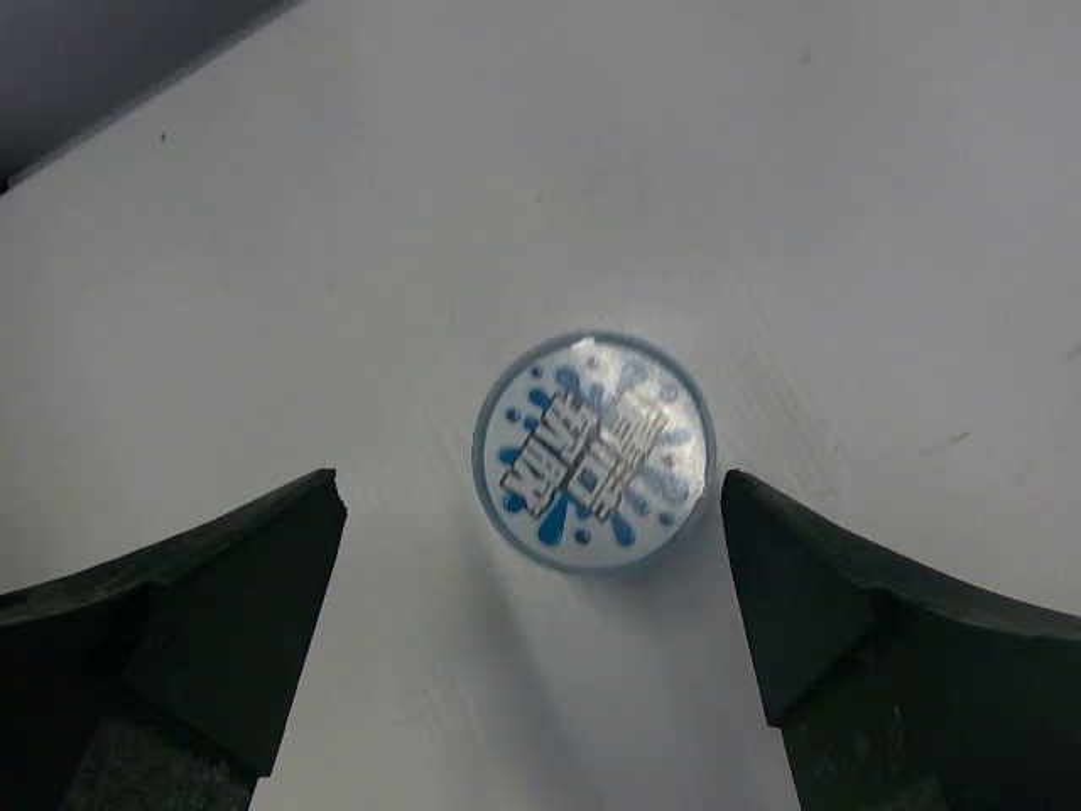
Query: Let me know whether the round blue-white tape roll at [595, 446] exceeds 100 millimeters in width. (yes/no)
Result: No
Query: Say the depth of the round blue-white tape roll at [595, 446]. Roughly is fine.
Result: It's 17 centimeters away.
